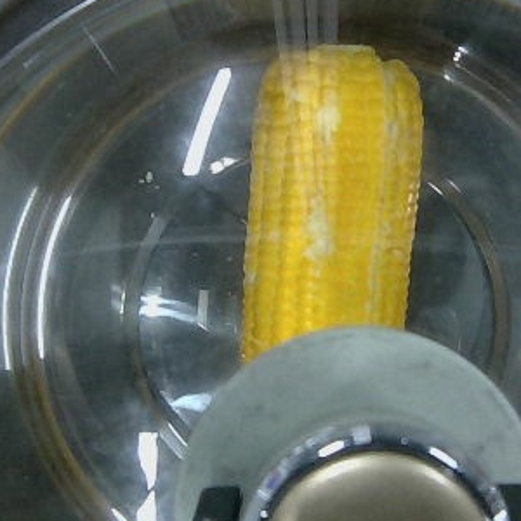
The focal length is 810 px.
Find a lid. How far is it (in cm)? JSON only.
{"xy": [117, 124], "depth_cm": 22.8}
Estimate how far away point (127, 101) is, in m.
0.22
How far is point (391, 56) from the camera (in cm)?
23.2
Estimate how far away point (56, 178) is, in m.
0.23
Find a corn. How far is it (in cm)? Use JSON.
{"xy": [337, 146], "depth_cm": 22.5}
